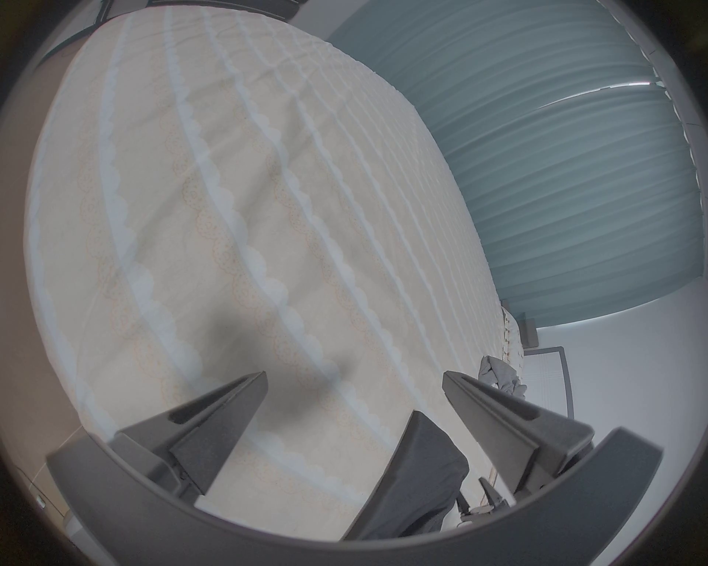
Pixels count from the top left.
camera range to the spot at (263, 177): 15.1 cm
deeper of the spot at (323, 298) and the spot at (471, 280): the spot at (471, 280)
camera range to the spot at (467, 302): 50.1 cm
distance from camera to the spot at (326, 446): 13.7 cm
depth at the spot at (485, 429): 5.2 cm
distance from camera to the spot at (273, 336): 13.4 cm
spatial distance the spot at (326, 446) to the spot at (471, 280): 65.9 cm
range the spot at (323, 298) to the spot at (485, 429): 14.9 cm
